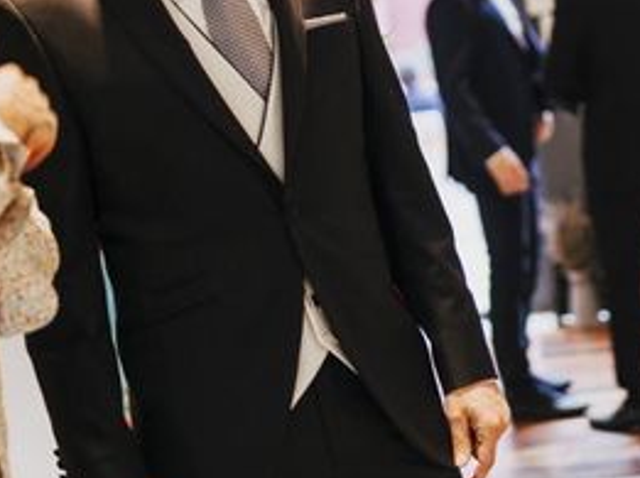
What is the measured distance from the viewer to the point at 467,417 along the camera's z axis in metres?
2.02

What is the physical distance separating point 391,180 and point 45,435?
2678 millimetres

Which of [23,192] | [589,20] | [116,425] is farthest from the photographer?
[589,20]

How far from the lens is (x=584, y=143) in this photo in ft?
17.6

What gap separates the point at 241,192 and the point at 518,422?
4121mm

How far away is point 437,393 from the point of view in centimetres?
202

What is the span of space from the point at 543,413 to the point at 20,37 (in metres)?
4.19

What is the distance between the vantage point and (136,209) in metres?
1.92

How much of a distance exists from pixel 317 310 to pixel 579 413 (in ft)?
13.3

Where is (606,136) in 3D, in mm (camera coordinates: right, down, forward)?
(893, -320, 5275)

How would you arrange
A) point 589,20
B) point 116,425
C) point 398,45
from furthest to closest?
point 398,45 → point 589,20 → point 116,425

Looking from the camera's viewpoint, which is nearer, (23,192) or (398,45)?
(23,192)

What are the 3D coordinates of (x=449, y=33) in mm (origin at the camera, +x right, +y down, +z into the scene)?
(425, -675, 5570)

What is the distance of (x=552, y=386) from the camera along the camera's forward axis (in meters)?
6.04

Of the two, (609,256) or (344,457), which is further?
(609,256)

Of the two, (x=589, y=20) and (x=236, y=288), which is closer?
(x=236, y=288)

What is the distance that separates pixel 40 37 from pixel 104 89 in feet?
0.30

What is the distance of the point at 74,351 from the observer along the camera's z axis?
1.90 m

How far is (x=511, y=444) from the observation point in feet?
18.4

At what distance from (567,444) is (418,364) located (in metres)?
3.59

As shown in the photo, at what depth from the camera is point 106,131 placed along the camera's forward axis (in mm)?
1903

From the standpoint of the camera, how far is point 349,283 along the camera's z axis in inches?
76.0

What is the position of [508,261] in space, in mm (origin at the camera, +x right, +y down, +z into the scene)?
(631, 75, 5705)
